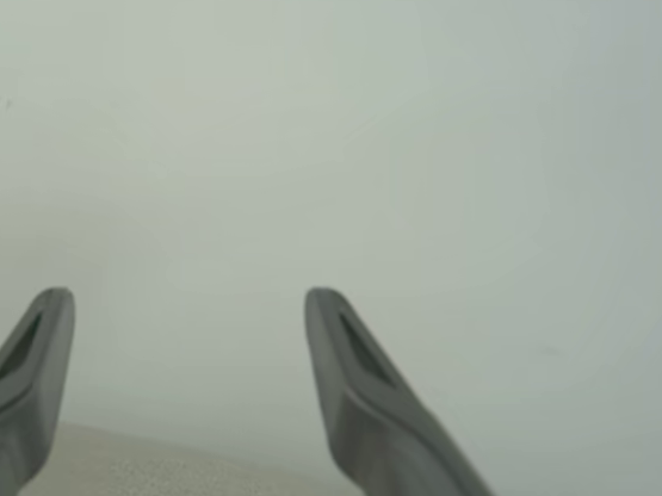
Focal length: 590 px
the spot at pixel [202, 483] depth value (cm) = 39.1
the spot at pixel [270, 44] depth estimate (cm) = 53.4
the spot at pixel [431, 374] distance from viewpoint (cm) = 59.7
